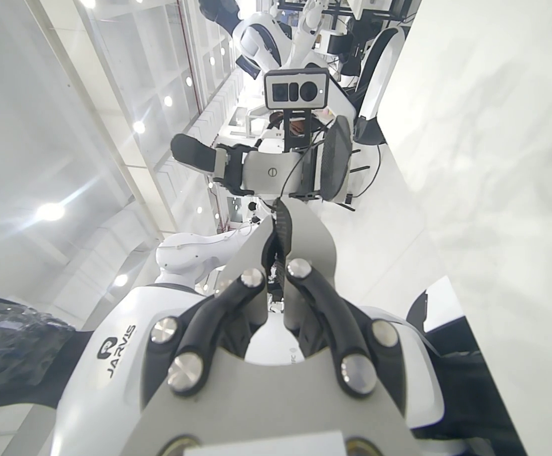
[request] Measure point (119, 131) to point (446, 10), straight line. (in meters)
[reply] 4.64
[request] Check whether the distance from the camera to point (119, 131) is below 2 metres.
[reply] no
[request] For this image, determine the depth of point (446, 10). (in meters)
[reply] 0.28
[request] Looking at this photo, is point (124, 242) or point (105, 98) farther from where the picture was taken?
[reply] point (124, 242)
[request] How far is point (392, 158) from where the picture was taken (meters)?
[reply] 1.79
